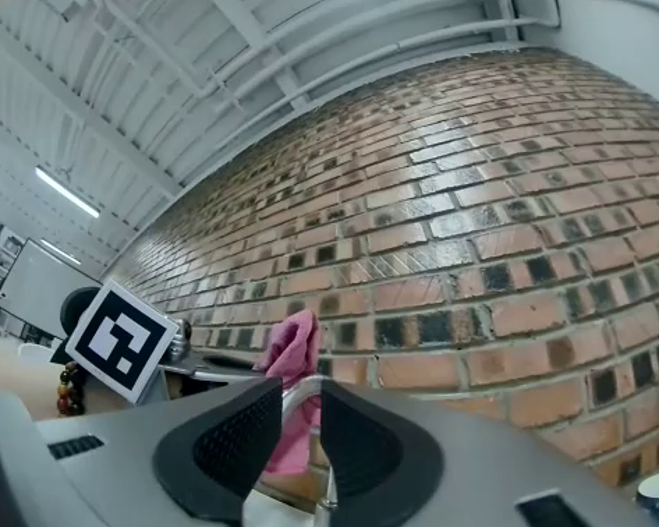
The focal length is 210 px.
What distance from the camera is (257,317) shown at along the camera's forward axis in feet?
1.470

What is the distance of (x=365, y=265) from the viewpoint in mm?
399

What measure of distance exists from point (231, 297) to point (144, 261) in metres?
1.320

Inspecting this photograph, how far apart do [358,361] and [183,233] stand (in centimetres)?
117.5

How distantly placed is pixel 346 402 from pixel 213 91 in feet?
5.878

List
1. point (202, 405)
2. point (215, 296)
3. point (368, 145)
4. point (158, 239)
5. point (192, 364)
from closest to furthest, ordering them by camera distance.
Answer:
point (202, 405)
point (192, 364)
point (215, 296)
point (368, 145)
point (158, 239)

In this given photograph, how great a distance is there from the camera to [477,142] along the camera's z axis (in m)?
0.439

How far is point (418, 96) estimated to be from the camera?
0.684m

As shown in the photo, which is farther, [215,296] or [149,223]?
[149,223]

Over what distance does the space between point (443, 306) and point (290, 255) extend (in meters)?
0.349

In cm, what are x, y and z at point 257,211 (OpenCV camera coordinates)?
(-25.6, -19.0, 71.5)

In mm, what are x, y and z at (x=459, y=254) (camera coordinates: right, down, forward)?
(218, -17, 330)

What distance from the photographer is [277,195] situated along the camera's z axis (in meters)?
0.699

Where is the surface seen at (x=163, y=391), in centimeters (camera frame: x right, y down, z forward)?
(-11.2, 8.7, 10.3)

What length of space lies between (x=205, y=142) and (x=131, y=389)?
2202mm

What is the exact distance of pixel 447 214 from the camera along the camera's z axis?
0.379 meters

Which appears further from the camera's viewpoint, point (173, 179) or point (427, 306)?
point (173, 179)

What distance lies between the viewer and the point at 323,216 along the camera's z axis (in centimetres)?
52.8

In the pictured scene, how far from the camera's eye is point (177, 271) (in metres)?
0.793

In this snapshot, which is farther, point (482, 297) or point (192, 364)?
point (482, 297)

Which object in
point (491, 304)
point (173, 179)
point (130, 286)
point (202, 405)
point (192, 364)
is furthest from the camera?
point (173, 179)

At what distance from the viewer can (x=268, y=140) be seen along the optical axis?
1164 mm

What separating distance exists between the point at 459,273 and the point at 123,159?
2.724m
